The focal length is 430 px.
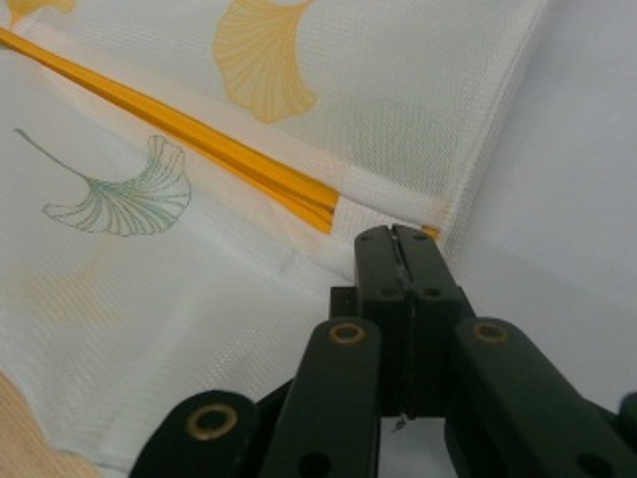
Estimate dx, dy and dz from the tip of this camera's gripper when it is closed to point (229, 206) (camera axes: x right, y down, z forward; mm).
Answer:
(-43, -18, 13)

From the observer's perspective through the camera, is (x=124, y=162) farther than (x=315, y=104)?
Yes

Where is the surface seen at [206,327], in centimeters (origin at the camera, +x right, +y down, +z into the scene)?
(-2.8, 2.2, 11.0)

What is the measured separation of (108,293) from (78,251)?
0.02 metres

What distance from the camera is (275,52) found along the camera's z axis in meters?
0.14

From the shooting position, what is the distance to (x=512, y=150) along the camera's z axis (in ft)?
0.34

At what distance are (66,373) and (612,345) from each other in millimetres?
138

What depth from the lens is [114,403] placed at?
0.369 ft

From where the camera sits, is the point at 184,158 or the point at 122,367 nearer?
the point at 122,367

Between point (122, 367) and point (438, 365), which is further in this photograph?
point (122, 367)

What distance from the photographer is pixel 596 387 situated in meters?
0.09

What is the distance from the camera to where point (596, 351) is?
90 mm

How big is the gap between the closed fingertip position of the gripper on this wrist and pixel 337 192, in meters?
0.02

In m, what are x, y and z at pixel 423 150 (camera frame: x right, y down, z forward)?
(0.026, -0.022, 0.104)

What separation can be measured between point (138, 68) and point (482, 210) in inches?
5.52

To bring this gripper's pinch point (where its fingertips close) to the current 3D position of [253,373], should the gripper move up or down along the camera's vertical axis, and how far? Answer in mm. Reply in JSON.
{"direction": "down", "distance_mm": 22}

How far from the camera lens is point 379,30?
0.407 feet

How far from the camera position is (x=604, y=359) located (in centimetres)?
8.9

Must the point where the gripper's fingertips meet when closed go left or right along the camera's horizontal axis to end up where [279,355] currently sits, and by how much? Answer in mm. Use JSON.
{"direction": "left", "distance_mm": 27}

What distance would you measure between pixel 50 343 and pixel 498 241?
0.410ft

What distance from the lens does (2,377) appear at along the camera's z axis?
0.17 metres

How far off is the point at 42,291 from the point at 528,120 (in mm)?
150

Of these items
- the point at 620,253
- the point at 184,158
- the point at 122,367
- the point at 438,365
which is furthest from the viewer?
the point at 184,158

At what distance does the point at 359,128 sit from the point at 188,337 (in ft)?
0.23

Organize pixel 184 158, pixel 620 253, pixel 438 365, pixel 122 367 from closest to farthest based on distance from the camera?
pixel 438 365
pixel 620 253
pixel 122 367
pixel 184 158

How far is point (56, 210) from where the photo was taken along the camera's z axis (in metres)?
0.15

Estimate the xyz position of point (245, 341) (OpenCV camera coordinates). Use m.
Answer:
(-0.017, 0.024, 0.104)
